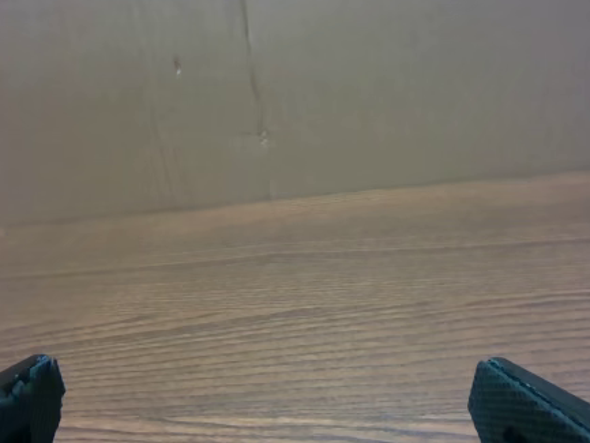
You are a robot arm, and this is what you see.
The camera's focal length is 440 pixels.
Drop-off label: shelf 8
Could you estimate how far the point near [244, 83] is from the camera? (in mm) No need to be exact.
Roughly 589 millimeters.
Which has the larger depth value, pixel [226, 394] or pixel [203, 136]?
Pixel [203, 136].
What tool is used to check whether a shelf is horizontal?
A spirit level
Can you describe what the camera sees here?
The view shows a bare wood-grain surface meeting a plain, greyish-brown upright surface with a few marks on it. Two dark gripper fingers poke in at the lower left and lower right corners. Nothing is resting on the wood-grain surface.
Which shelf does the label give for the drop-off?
The label gives shelf 8.
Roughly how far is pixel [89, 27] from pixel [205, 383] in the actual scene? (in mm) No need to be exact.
Roughly 487 millimeters.
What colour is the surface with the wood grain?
Brown
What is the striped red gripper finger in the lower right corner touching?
The gripper finger in the lower right corner is dark, not striped red, and it doesn't appear to be touching anything.
